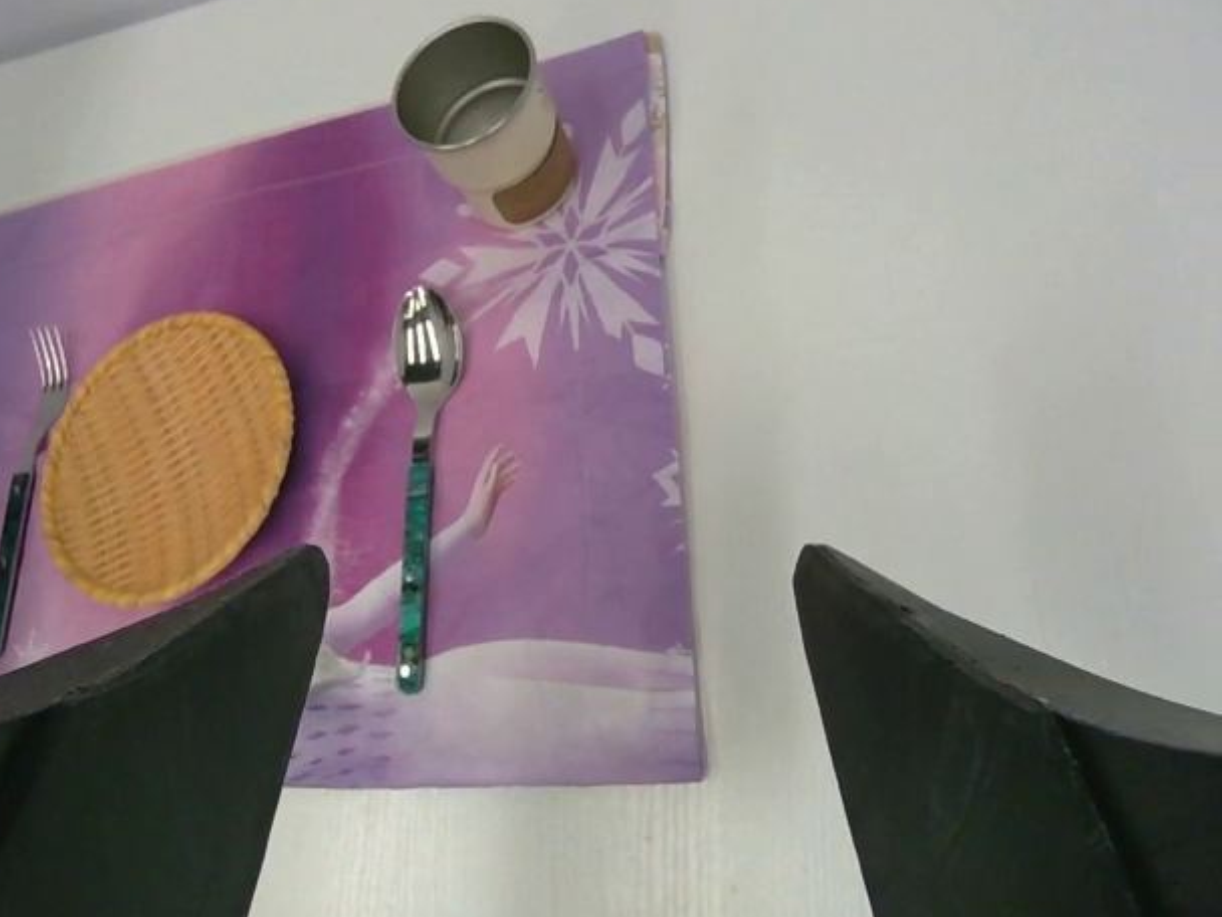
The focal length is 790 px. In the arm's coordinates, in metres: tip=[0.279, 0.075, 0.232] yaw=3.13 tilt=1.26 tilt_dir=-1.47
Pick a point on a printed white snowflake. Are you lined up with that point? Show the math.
Printed white snowflake: at (575, 264)
Spot straight below the gripper: (722, 674)
Error right in the image ≈ -0.063 m
Error up in the image ≈ 0.215 m
Image right, in the arm's axes = (cos(yaw), sin(yaw)) = (cos(3.13), sin(3.13)) = (-1.000, 0.012)
Image up, in the arm's axes = (-sin(yaw), cos(yaw)) = (-0.012, -1.000)
Move = error right × image right + error up × image up = -0.063 × (-1.000, 0.012) + 0.215 × (-0.012, -1.000) = (0.060, -0.216) m
Goal = tip + move = (0.279, 0.075) + (0.060, -0.216) = (0.339, -0.141) m
Length of the move = √(0.060² + (-0.216)²) = 0.224 m
Lined up (within 0.02 m)? 0.224 ≥ 0.02, so no
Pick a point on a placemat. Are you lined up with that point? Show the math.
Placemat: at (300, 234)
Spot straight below the gripper: (722, 674)
Error right in the image ≈ -0.247 m
Error up in the image ≈ 0.275 m
Image right, in the arm's axes = (cos(yaw), sin(yaw)) = (cos(3.13), sin(3.13)) = (-1.000, 0.012)
Image up, in the arm's axes = (-sin(yaw), cos(yaw)) = (-0.012, -1.000)
Move = error right × image right + error up × image up = -0.247 × (-1.000, 0.012) + 0.275 × (-0.012, -1.000) = (0.244, -0.278) m
Goal = tip + move = (0.279, 0.075) + (0.244, -0.278) = (0.523, -0.203) m
Length of the move = √(0.244² + (-0.278)²) = 0.370 m
Lined up (within 0.02 m)? 0.370 ≥ 0.02, so no
